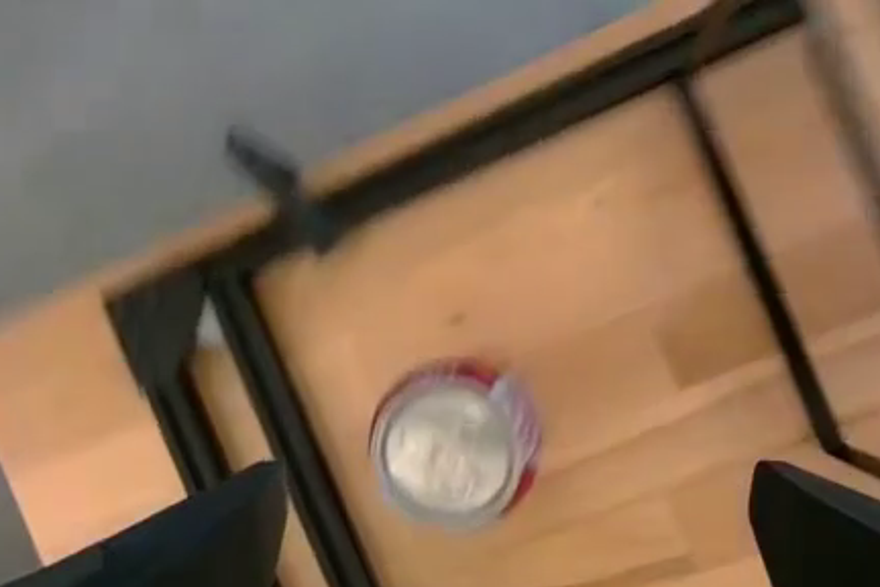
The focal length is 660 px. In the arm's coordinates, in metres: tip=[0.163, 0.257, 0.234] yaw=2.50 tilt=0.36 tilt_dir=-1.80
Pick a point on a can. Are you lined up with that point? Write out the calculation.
Can: pixel (455, 424)
Where the gripper would land: (532, 419)
Gap right in the image ~ -0.027 m
Gap up in the image ~ -0.001 m
Image right, in the arm's axes = (cos(yaw), sin(yaw)) = (cos(2.50), sin(2.50)) = (-0.801, 0.598)
Image up, in the arm's axes = (-sin(yaw), cos(yaw)) = (-0.598, -0.801)
Move = gap right * image right + gap up * image up = -0.027 * (-0.801, 0.598) + (-0.001) * (-0.598, -0.801) = (0.022, -0.015) m
Goal = tip + move = (0.163, 0.257) + (0.022, -0.015) = (0.185, 0.242) m
Length of the move = sqrt(0.022**2 + (-0.015)**2) = 0.027 m
Lined up (within 0.02 m)? 0.027 >= 0.02, so no
